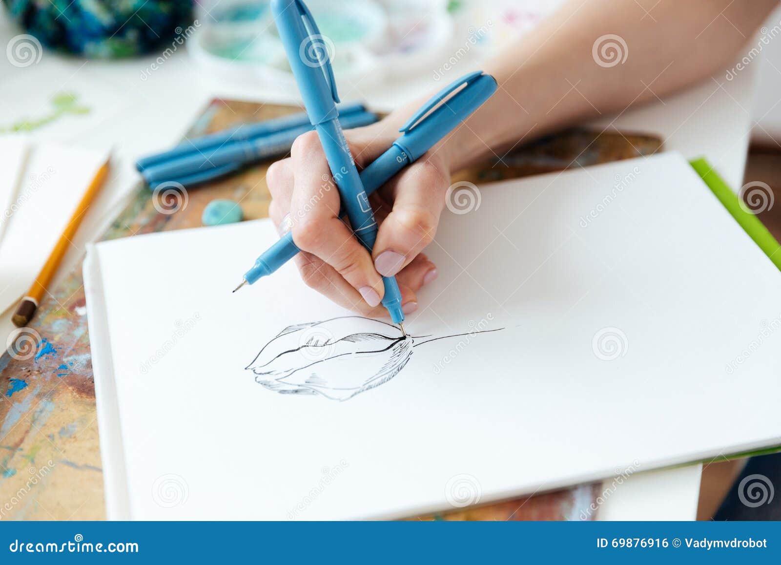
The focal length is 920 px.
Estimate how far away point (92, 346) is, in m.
0.389
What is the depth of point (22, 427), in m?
0.371
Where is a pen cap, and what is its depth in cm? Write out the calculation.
Position in the image: (444, 113)
Endpoints: (401, 149), (490, 75)
Apparent span = √((490 − 401)² + (149 − 75)²) = 116 px
True span ≈ 4.8 cm
Depth = focal length × true span / apparent span = 920 × 4.8 / 116 = 38.1 cm
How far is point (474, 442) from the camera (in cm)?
34.5
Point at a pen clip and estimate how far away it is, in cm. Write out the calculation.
Position in the image: (439, 99)
Endpoints: (399, 131), (481, 70)
Apparent span = √((481 − 399)² + (131 − 70)²) = 102 px
True span ≈ 4.2 cm
Depth = focal length × true span / apparent span = 920 × 4.2 / 102 = 37.9 cm
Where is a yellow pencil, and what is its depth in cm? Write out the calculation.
Position in the image: (58, 252)
Endpoints: (17, 325), (109, 158)
Apparent span = √((109 − 17)² + (325 − 158)²) = 191 px
True span ≈ 8.9 cm
Depth = focal length × true span / apparent span = 920 × 8.9 / 191 = 42.9 cm
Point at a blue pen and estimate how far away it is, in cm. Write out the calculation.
Position in the image: (398, 153)
Endpoints: (236, 289), (490, 76)
Apparent span = √((490 − 236)² + (289 − 76)²) = 331 px
True span ≈ 13.9 cm
Depth = focal length × true span / apparent span = 920 × 13.9 / 331 = 38.6 cm
